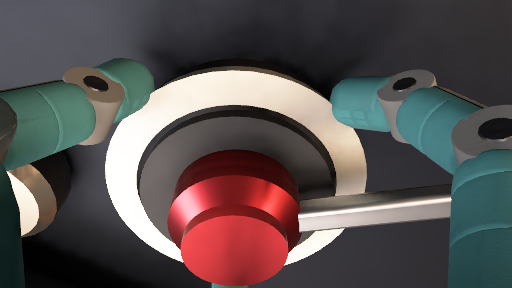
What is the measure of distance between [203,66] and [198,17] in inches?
0.85

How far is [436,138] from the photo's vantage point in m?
0.102

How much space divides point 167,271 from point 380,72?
0.655 ft

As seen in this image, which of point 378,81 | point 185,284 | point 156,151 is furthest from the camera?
point 185,284

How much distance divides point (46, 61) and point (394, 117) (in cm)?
15.8

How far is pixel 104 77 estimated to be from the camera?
0.123 meters

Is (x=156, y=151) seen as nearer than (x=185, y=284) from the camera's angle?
Yes

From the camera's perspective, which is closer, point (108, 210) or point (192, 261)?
point (192, 261)

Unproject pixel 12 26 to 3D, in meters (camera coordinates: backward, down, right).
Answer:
(-0.157, -0.053, -0.110)

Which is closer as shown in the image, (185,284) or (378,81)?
(378,81)

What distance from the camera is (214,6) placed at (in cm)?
15.4

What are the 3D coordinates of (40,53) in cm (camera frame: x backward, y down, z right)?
(-16.4, -4.3, -10.2)

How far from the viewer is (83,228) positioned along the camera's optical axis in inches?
9.07

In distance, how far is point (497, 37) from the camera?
0.536ft

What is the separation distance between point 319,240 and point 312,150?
0.218 ft

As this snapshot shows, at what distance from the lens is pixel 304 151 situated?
0.154m

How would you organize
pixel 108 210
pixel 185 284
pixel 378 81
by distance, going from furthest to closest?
pixel 185 284, pixel 108 210, pixel 378 81

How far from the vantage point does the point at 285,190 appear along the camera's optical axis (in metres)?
0.143

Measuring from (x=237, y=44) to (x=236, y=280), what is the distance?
4.21 inches

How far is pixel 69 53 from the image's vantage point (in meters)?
0.165

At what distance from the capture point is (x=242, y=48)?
0.540 ft

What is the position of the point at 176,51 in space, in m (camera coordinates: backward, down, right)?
(-0.165, -0.044, -0.038)

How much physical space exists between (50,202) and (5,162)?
10.0 centimetres
